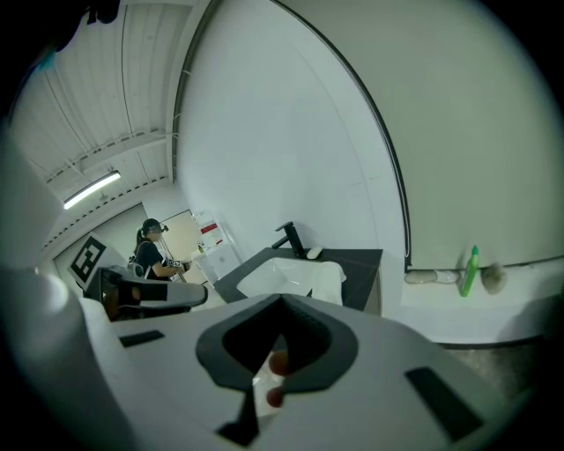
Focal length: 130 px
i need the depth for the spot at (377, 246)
44.5 centimeters
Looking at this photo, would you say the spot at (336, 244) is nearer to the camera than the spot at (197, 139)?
Yes
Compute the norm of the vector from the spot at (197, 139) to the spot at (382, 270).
180.5 centimeters
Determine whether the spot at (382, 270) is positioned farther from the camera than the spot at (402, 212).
Yes
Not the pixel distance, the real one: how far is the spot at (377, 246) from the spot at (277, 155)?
58.4 centimeters
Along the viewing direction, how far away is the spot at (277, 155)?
58.5 centimeters
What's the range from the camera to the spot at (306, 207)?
60.6 centimeters
